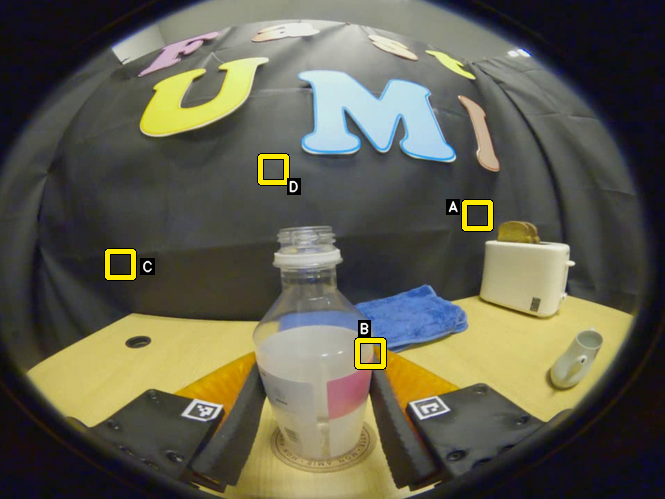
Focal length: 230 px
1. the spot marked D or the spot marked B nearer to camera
spot marked B
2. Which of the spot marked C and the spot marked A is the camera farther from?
spot marked A
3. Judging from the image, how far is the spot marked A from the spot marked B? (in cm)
56.0
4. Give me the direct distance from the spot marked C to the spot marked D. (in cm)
44.7
